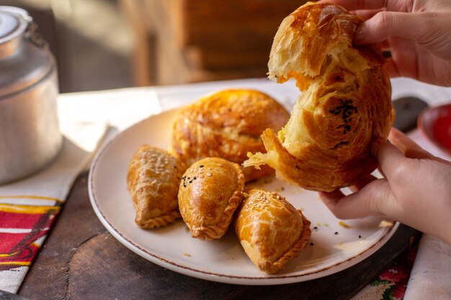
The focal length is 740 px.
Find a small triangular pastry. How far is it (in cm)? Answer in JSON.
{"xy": [271, 229], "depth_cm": 58.8}
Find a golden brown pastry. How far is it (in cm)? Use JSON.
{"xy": [227, 126], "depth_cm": 73.2}
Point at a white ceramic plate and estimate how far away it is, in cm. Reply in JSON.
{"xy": [227, 249], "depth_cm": 62.4}
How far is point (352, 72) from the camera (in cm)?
62.5
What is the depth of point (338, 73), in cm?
61.8
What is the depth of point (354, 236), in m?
0.643
